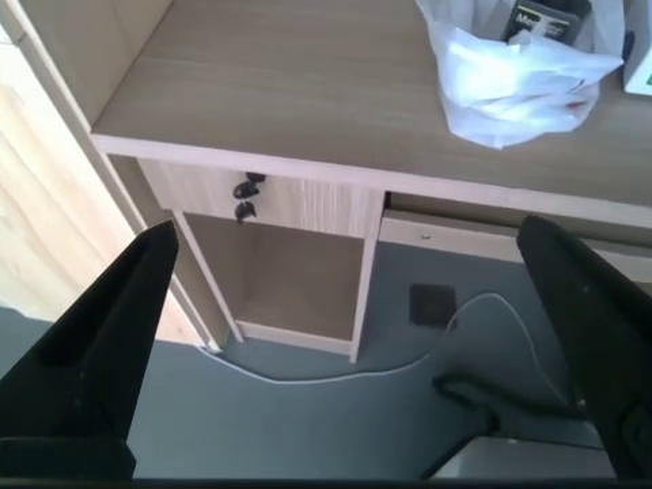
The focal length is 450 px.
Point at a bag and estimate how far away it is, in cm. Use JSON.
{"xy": [519, 88], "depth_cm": 38.3}
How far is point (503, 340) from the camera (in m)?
0.98
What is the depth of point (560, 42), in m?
0.39
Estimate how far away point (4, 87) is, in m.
0.39
